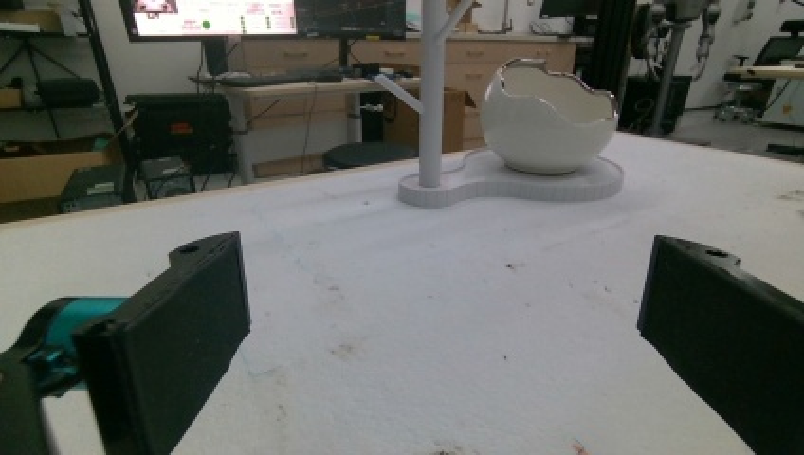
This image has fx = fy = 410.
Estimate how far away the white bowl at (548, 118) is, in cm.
39.1
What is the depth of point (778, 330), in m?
0.062
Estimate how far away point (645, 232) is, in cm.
32.1
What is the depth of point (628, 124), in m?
3.382
